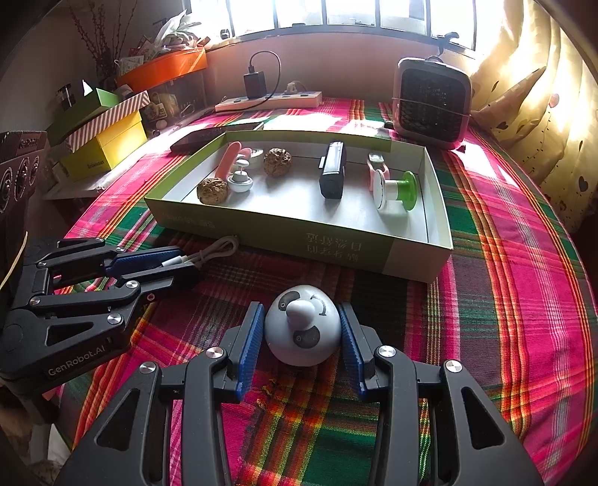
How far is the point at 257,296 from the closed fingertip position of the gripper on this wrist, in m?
0.032

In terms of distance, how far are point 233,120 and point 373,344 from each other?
0.485 metres

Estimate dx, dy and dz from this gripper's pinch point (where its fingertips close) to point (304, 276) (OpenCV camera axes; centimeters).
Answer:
(0.4, -2.0, 2.3)

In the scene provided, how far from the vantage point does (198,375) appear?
0.064 m

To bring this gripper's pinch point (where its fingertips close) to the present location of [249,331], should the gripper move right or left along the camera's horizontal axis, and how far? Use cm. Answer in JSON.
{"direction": "left", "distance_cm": 2.2}

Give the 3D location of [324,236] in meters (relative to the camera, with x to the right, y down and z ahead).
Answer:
(0.016, -0.009, 0.135)

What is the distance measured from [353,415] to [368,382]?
0.045m

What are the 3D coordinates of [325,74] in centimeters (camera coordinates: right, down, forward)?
(7.7, -47.5, 48.5)

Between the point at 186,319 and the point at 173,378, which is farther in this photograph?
the point at 186,319

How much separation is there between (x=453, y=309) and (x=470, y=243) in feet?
0.238

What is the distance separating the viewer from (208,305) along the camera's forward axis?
142 millimetres

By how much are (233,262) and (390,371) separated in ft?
0.428

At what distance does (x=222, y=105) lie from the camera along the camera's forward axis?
0.461 metres

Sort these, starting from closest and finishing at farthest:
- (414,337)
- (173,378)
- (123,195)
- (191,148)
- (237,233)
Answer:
(173,378), (414,337), (237,233), (123,195), (191,148)

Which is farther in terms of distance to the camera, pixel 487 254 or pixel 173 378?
pixel 487 254

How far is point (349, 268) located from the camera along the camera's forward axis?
15.3 centimetres

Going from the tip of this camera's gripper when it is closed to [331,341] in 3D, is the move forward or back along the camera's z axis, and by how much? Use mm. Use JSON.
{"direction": "back", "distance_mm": 29}

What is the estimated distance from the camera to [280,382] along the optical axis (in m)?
0.108

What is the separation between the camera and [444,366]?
0.210ft

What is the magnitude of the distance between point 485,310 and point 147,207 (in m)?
0.345

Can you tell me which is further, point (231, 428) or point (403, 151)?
point (403, 151)

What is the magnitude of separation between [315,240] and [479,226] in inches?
6.51

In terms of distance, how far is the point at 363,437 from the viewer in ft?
0.272

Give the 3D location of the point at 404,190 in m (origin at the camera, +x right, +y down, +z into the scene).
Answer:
(0.086, -0.048, 0.166)

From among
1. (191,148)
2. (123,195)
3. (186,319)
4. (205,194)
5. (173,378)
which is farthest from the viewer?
(191,148)

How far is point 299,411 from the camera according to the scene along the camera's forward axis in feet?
0.318

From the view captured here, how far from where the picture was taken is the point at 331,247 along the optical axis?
140 millimetres
